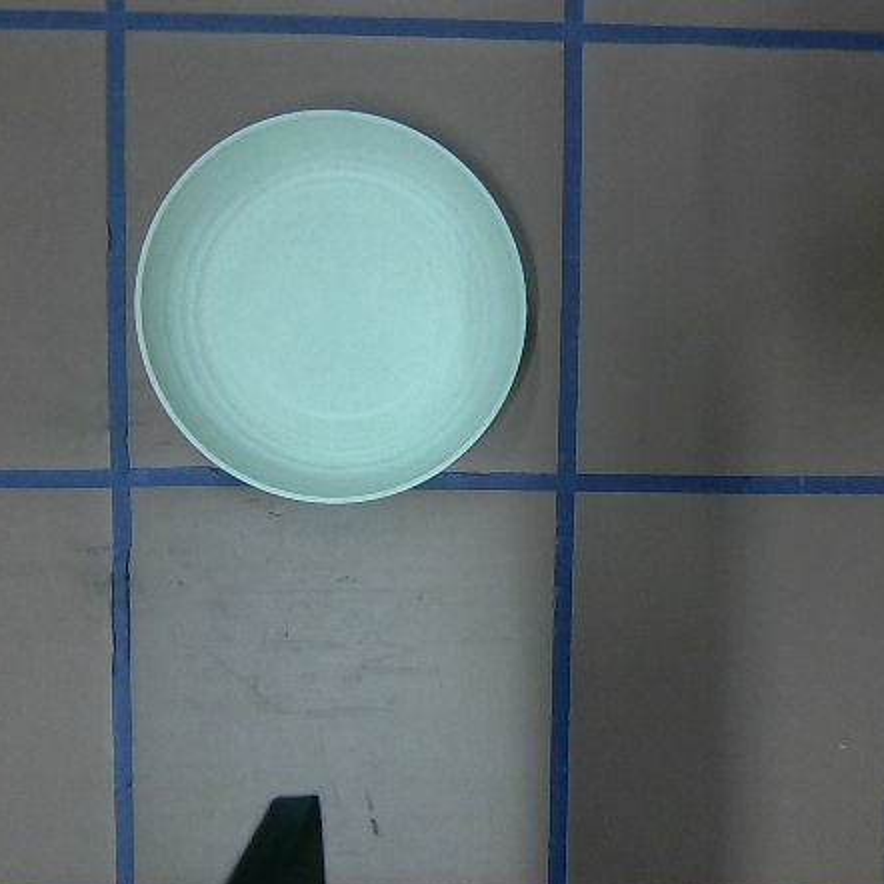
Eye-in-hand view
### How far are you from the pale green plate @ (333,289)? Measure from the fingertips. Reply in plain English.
Roughly 389 mm.

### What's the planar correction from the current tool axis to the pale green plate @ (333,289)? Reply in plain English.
The gripper should go 119 mm to the left and 123 mm up.

